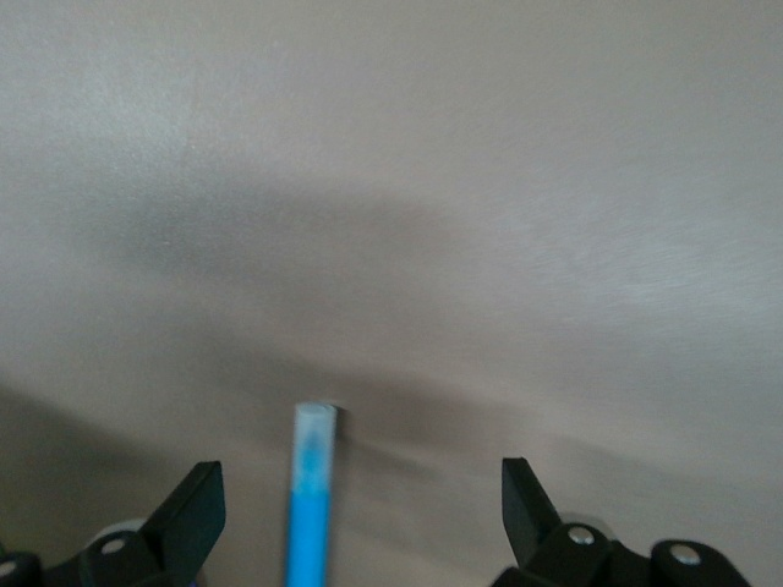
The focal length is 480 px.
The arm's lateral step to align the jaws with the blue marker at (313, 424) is 2.1 centimeters to the left.
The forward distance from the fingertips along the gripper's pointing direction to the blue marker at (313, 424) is 2.7 centimeters.
